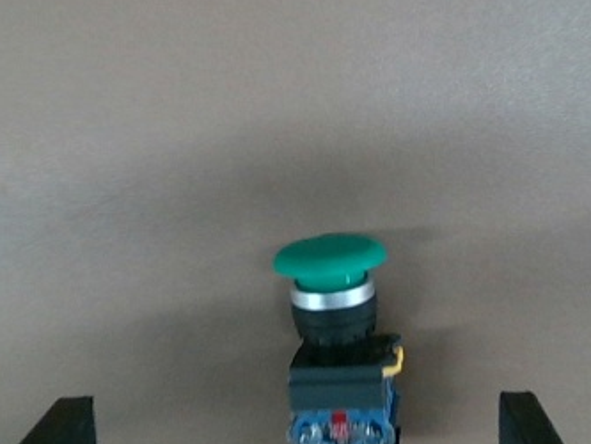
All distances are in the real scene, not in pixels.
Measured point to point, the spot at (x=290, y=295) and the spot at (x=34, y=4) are 6.0 in apart.
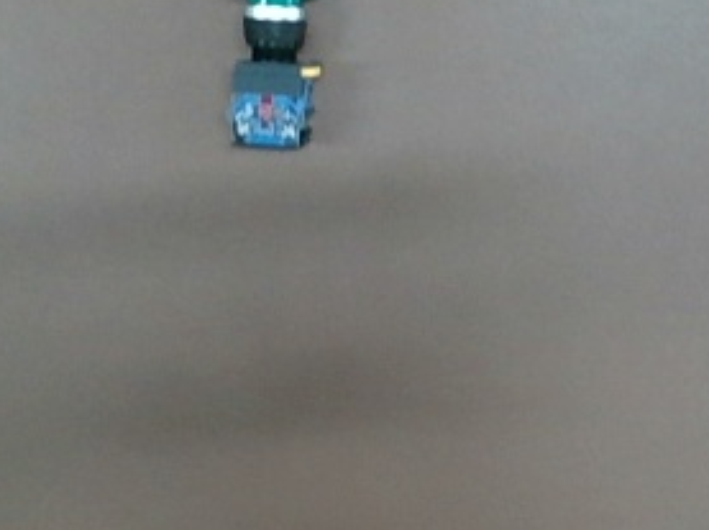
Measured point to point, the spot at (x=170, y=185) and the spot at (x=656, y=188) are 9.5 in apart.
